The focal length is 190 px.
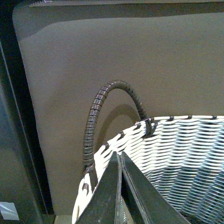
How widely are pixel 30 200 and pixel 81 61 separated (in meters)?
0.350

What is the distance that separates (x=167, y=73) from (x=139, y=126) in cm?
9.4

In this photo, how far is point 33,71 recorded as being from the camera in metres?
0.293

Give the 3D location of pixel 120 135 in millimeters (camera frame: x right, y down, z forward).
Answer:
(11, 33, 260)

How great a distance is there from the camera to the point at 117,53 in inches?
11.12

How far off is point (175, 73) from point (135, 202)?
267 millimetres

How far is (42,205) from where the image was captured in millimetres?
465

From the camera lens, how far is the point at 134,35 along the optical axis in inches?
10.65

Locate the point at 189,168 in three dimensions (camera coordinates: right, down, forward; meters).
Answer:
(0.156, 0.114, 0.392)

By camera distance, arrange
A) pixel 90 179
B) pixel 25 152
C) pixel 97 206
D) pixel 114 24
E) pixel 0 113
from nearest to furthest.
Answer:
pixel 97 206, pixel 90 179, pixel 114 24, pixel 0 113, pixel 25 152

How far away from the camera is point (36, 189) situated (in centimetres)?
42.8

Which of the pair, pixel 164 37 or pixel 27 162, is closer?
pixel 164 37

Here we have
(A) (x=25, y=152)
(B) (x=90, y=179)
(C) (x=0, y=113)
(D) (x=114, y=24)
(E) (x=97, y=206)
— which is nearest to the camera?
(E) (x=97, y=206)

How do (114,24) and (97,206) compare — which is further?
(114,24)

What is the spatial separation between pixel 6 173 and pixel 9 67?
9.03 inches

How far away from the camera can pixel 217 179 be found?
40.4 cm

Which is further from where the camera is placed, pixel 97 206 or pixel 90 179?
pixel 90 179

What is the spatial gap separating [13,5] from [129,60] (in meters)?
0.184

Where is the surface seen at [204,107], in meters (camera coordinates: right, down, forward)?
(0.159, -0.008, 0.334)

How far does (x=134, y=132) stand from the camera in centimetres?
28.3

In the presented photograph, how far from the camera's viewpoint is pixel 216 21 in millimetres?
266

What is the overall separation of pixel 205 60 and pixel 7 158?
15.52 inches

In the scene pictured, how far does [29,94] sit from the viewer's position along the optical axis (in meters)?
0.337
